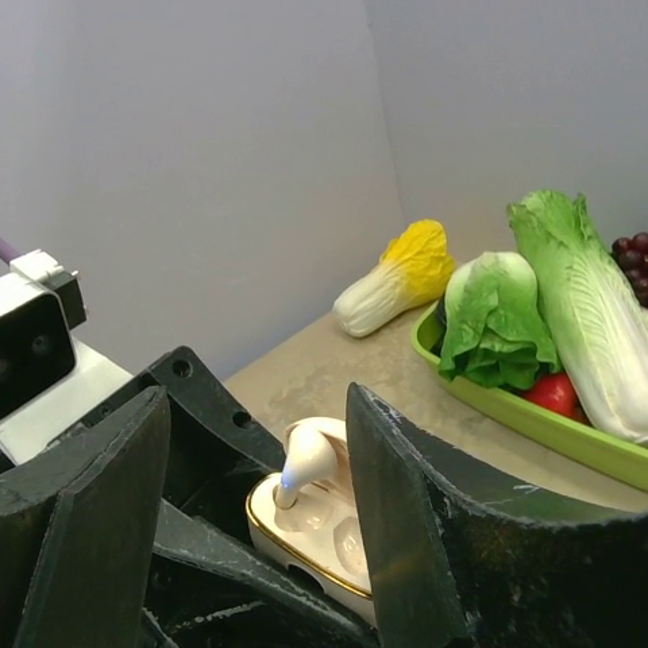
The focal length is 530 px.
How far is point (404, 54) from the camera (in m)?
0.78
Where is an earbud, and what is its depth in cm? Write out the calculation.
Location: (311, 458)
Edge pixels: (285, 464), (330, 476)
Apparent size = √((330 - 285)² + (476 - 464)²) = 47 px
Actual size ≈ 1.4 cm
Depth = focal length × actual size / apparent size = 530 × 1.4 / 47 = 15.8 cm
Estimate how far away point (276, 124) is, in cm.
78.6
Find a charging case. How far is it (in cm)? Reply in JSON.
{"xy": [311, 536], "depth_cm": 14.9}
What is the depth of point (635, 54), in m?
0.53
